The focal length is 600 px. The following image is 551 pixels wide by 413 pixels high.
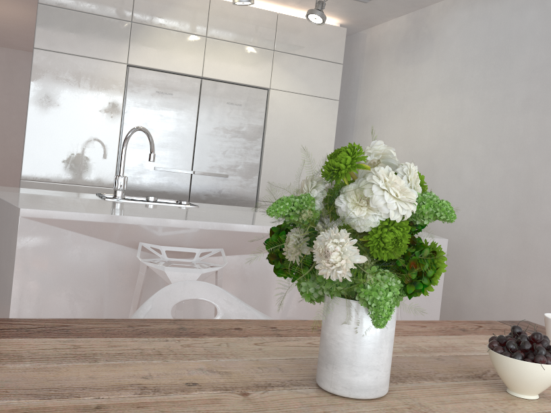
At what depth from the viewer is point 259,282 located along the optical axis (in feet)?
9.58

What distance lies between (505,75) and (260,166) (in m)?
2.04

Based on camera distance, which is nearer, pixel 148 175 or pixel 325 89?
pixel 148 175

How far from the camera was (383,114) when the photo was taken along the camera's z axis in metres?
4.86

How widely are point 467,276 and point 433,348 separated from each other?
2.53 metres

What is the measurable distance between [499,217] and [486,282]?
1.33 ft

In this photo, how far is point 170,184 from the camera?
459 centimetres

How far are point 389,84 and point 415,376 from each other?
154 inches

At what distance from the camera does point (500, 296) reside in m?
3.51

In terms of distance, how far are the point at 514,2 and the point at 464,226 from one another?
1418 mm

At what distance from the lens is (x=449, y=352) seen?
1.40 meters

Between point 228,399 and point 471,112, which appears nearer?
point 228,399

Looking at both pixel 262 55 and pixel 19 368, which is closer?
pixel 19 368

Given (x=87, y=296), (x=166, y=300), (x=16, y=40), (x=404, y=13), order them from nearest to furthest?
(x=166, y=300), (x=87, y=296), (x=404, y=13), (x=16, y=40)

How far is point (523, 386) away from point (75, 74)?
3.89m

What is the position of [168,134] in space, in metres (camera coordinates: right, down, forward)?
(-0.81, -0.55, 4.55)

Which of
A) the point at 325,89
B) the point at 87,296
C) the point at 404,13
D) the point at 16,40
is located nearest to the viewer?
the point at 87,296

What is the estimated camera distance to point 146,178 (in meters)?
4.52

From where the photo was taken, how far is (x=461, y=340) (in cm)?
152

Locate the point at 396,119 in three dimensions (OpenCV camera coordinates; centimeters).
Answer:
(95, -69, 468)

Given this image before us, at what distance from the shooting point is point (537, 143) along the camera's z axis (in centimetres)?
333

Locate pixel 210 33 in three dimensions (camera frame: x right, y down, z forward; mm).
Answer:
(-499, -1337, 4595)

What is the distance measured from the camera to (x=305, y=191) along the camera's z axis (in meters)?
1.00
